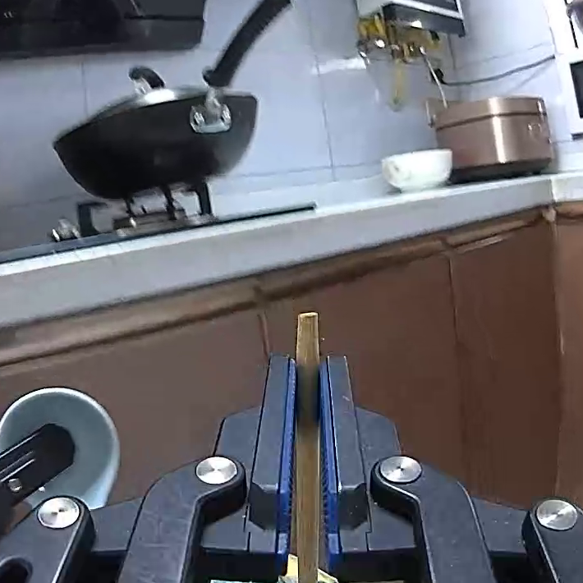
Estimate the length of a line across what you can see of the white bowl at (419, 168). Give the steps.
Real span ≈ 17.2 cm
Opposite edges: (383, 176), (452, 167)
Apparent span = √((452 − 383)² + (176 − 167)²) = 70 px
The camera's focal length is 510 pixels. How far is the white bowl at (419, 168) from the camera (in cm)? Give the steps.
Depth = focal length × real span / apparent span = 510 × 17.2 / 70 = 125.3 cm
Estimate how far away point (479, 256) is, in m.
0.697
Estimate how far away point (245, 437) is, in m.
0.092
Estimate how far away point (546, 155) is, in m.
1.234
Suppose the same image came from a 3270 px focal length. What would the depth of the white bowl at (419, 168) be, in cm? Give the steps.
Depth = focal length × real span / apparent span = 3270 × 17.2 / 70 = 803.5 cm
